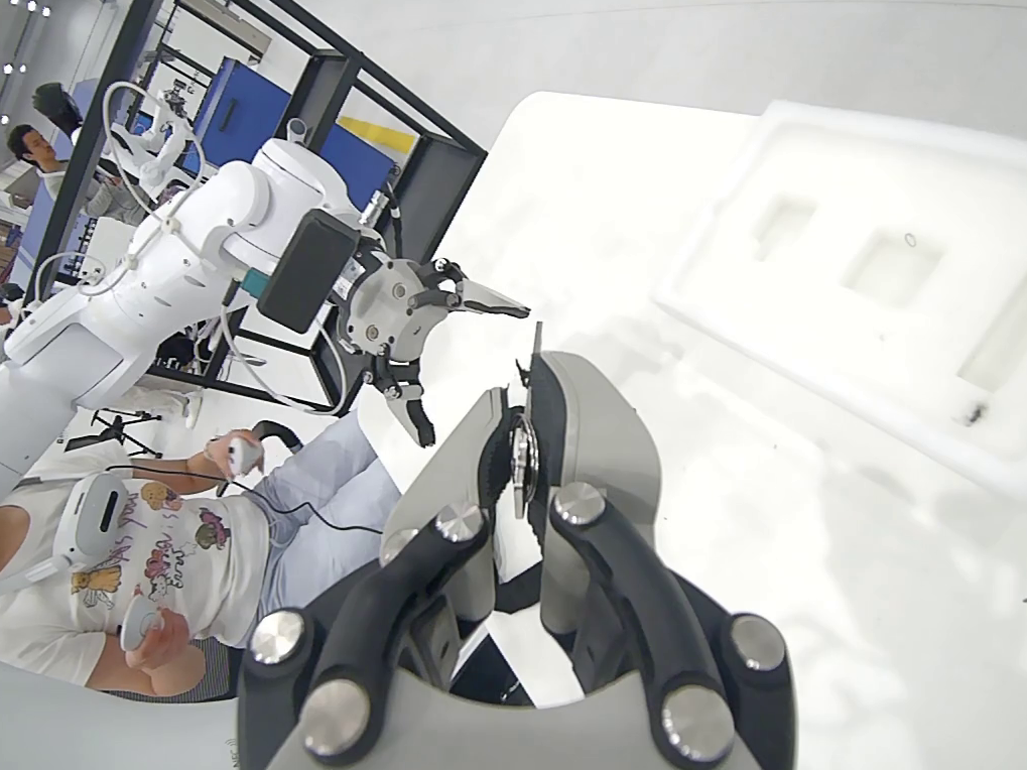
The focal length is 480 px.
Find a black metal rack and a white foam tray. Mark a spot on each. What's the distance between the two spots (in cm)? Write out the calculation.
Black metal rack: at (444, 161), depth: about 121.2 cm
White foam tray: at (928, 275), depth: about 31.8 cm
Gap in the image plane: about 70.4 cm
Depth gap = 121.2 - 31.8 = 89.4 cm
Total distance = sqrt(gap in the image plane^2 + depth gap^2) = sqrt(70.4^2 + 89.4^2) = 113.8 cm
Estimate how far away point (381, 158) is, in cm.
201.0
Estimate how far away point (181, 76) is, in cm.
323.9
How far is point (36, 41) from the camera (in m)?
3.726
